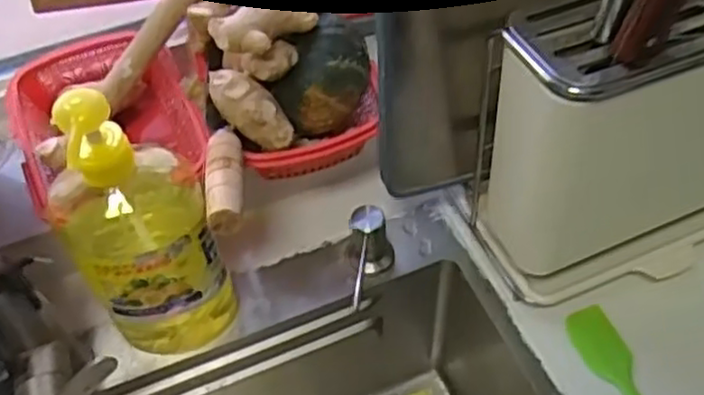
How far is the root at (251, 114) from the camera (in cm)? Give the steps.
Opposite edges: (209, 72), (290, 145)
Real size ≈ 9.1 cm
Size in pixels = √((290 - 209)² + (145 - 72)²) = 109 px
Focal length ≈ 720 px
Distance from the camera = focal length × real size / size in pixels = 720 × 9.1 / 109 = 60.1 cm
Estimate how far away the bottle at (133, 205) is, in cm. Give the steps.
Opposite edges: (63, 93), (205, 345)
Real size ≈ 21.5 cm
Size in pixels = √((205 - 63)² + (345 - 93)²) = 289 px
Distance from the camera = focal length × real size / size in pixels = 720 × 21.5 / 289 = 53.6 cm
